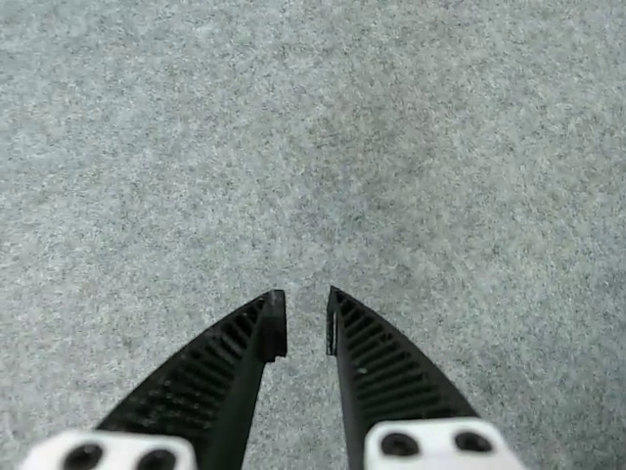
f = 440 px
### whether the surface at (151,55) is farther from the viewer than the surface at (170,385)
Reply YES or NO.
YES

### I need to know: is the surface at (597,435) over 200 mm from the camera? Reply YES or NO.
YES

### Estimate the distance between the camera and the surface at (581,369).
282 mm

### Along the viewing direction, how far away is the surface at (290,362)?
275 mm

